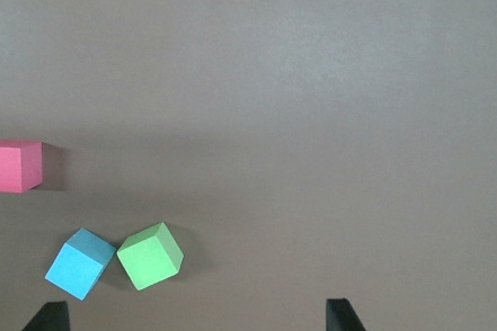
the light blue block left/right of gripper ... Left
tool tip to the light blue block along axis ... 15.4 in
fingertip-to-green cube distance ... 16.4 in
